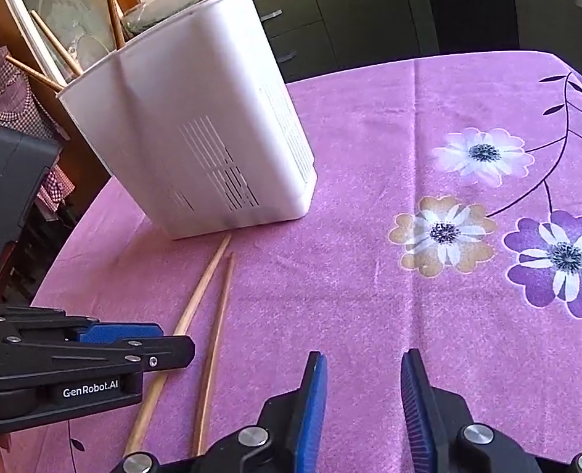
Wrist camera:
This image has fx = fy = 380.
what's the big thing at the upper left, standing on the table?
A white plastic container with slots
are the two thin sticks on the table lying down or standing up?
Lying down
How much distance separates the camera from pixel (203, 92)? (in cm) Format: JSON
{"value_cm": 20.0}
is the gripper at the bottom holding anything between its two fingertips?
No, nothing between them
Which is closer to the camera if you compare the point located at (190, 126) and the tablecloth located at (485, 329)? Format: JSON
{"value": "tablecloth"}
